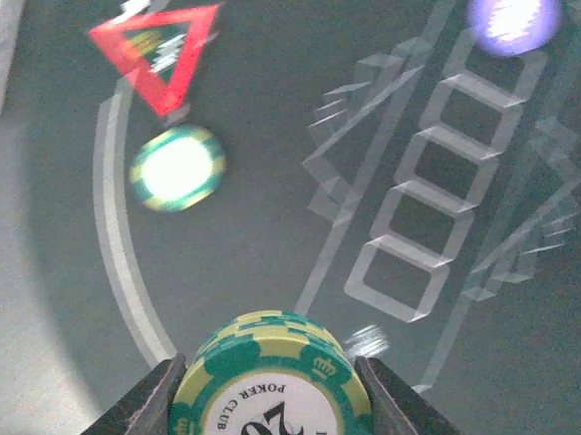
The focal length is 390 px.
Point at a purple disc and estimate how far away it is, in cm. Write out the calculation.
Pixel: (511, 27)
Edge pixels: (474, 28), (557, 28)
Apparent span = 557 − 474 = 83 px
Physical span ≈ 5.0 cm
Depth = focal length × physical span / apparent span = 390 × 5.0 / 83 = 23.5 cm
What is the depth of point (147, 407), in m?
0.069
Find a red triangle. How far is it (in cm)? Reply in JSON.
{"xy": [164, 97], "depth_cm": 21.4}
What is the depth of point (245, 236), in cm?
22.3
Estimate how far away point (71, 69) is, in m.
0.218
